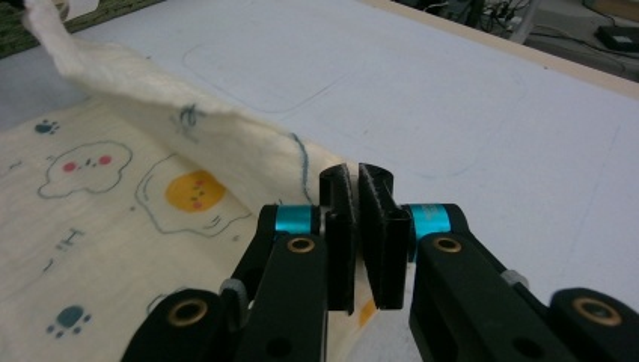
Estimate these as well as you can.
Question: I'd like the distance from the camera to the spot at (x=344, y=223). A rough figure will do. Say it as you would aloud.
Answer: Eight centimetres

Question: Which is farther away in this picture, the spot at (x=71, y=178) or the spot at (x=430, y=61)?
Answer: The spot at (x=430, y=61)

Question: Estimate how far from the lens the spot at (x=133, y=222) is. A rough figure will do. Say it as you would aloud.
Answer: Twenty centimetres

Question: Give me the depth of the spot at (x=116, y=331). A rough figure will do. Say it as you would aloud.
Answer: Sixteen centimetres

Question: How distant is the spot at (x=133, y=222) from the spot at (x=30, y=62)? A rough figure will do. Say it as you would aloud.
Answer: Twenty-four centimetres

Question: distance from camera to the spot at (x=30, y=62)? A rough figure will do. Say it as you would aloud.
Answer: Thirty-one centimetres

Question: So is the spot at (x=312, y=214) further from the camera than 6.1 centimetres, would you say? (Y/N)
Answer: Y

